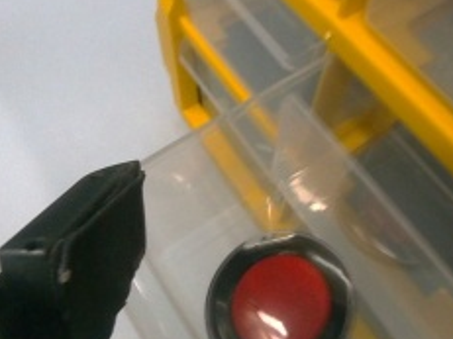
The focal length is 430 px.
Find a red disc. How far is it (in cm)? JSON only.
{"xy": [281, 304], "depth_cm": 18.0}
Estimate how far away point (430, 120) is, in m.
0.12
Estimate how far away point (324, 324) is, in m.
0.18
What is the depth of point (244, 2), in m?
0.17
